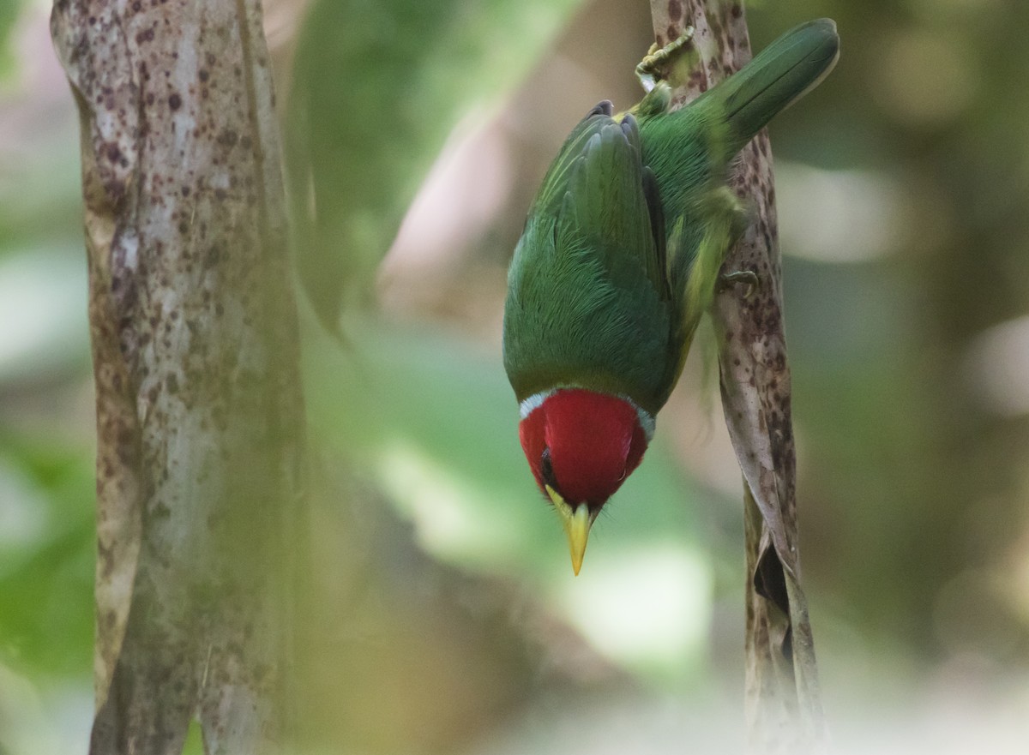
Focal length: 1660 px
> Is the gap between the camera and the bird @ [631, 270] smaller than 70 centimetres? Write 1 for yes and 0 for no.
1
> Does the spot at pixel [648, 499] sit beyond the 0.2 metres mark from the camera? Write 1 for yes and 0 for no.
1
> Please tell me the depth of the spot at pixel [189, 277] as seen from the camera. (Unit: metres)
0.293 metres
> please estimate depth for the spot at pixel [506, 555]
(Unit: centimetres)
37.5 centimetres
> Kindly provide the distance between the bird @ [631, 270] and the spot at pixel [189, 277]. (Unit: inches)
5.3 inches
